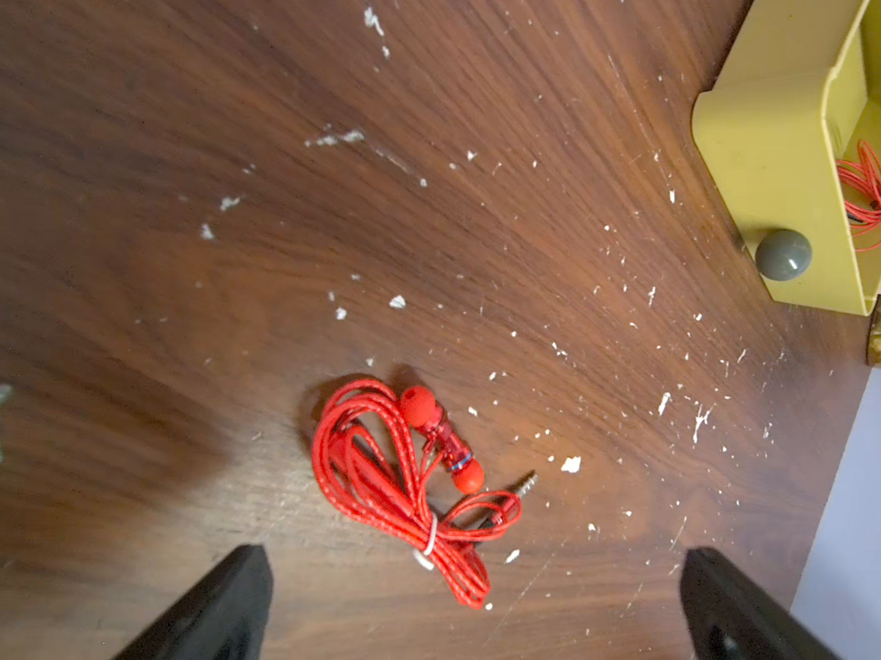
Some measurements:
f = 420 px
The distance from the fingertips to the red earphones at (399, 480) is 2.2 in.
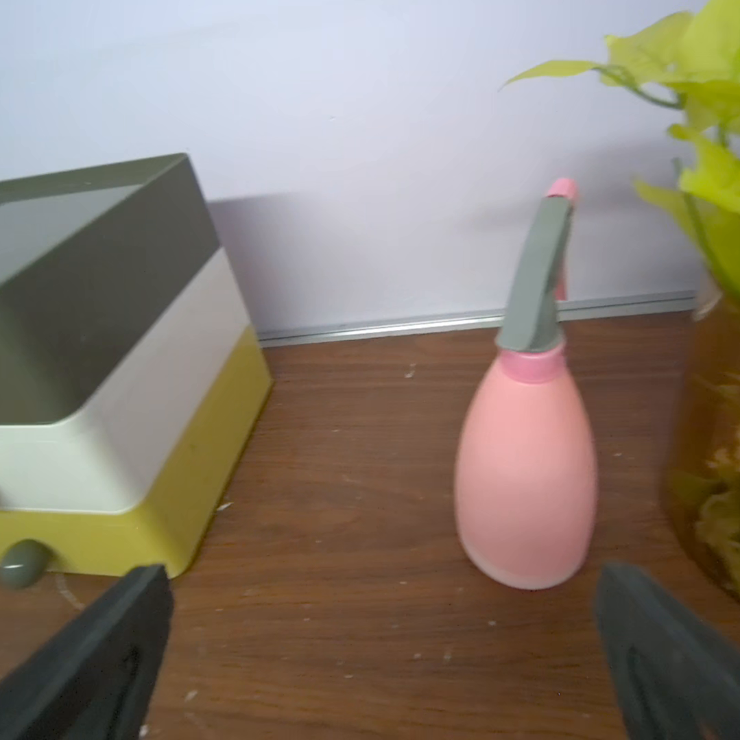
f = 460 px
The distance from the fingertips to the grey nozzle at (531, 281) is 5.7 in.
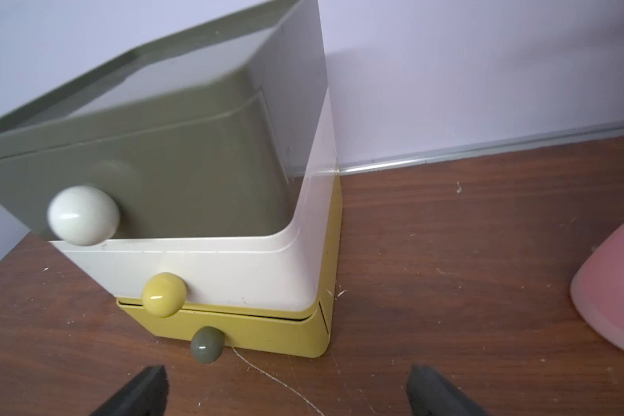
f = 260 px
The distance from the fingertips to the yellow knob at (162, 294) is 4.4 in.
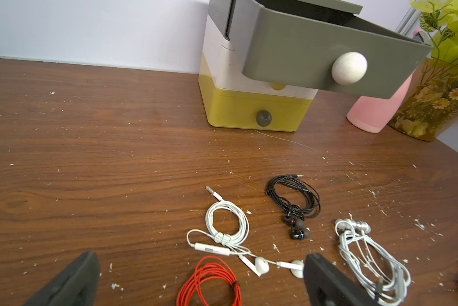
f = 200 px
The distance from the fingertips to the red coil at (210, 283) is 4.9 in.
